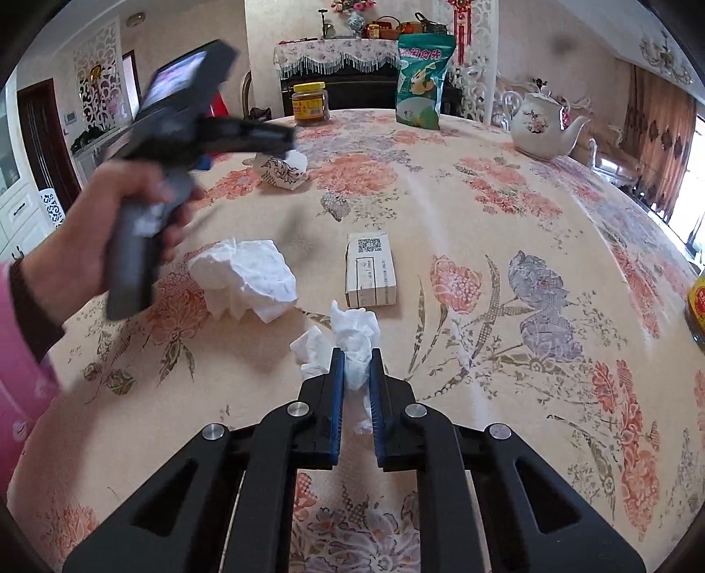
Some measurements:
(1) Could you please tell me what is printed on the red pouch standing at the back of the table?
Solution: The pouch standing at the back is actually green, with pale lettering and a picture on it.
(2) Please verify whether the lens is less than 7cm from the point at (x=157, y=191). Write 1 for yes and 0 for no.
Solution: 0
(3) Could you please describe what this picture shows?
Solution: A black two-jawed gripper reaches toward crumpled white tissue on a table with a floral cloth, while a hand at the left holds a dark device and a small box, a jar, a green pouch and a teapot sit further back.
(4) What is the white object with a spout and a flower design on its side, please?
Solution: A teapot
